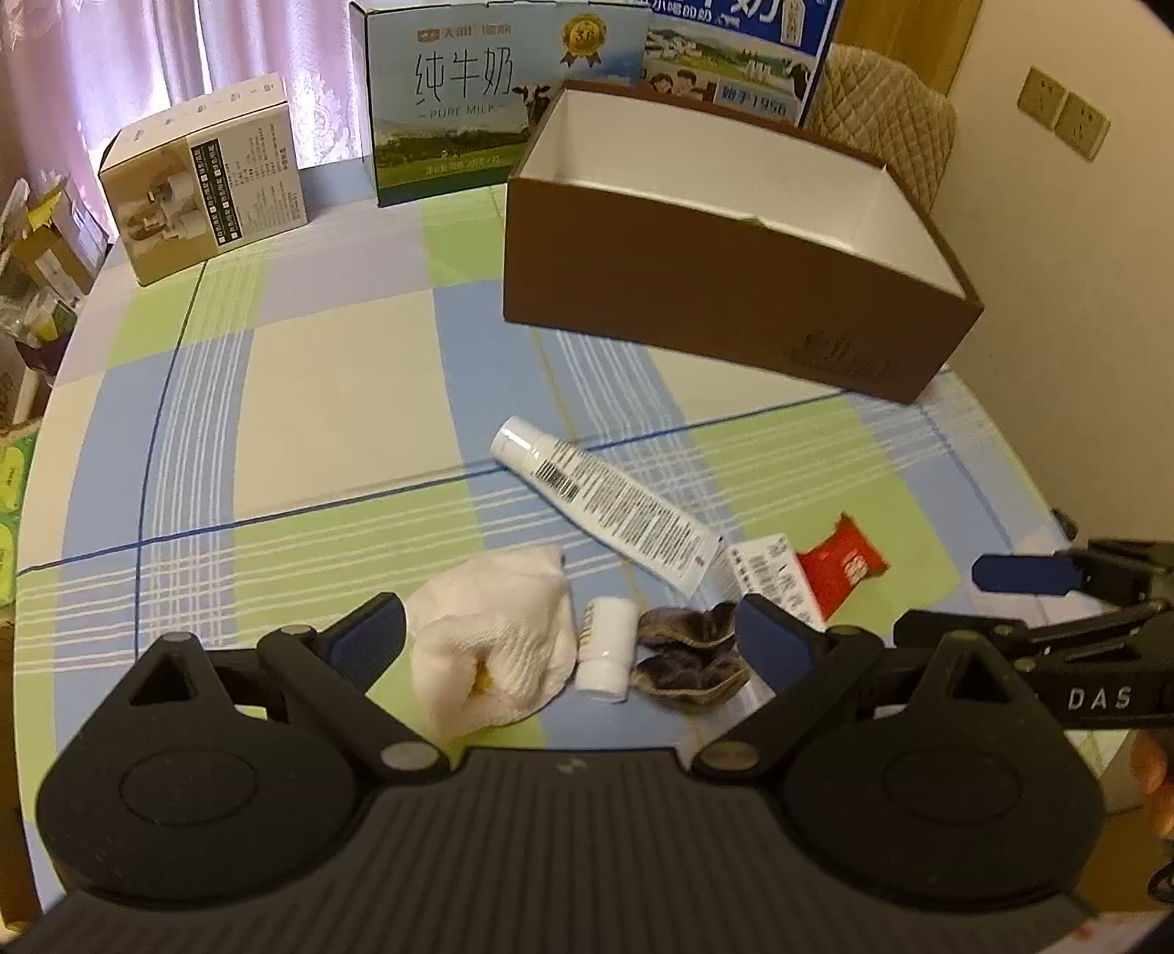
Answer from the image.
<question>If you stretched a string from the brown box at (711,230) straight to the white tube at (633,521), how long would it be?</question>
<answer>7.0 inches</answer>
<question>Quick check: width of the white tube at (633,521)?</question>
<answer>1.6 inches</answer>
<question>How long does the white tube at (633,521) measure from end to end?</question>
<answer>5.5 inches</answer>
